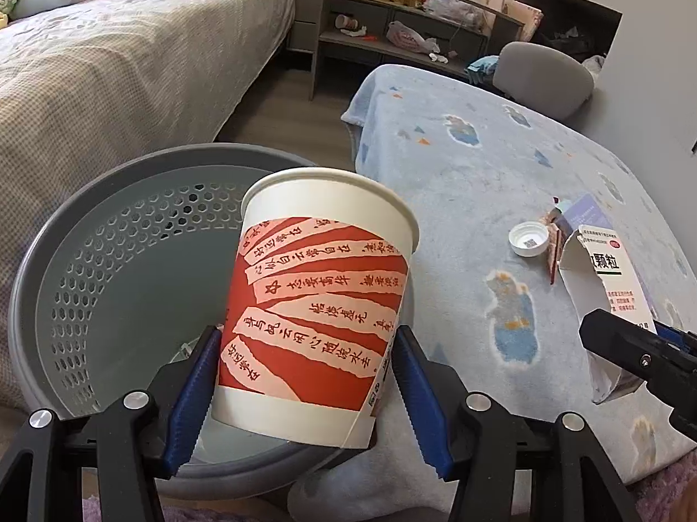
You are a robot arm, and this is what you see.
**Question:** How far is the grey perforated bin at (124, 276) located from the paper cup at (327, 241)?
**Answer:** ~265 mm

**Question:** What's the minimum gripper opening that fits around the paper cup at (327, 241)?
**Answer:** I'd put it at 53 mm.

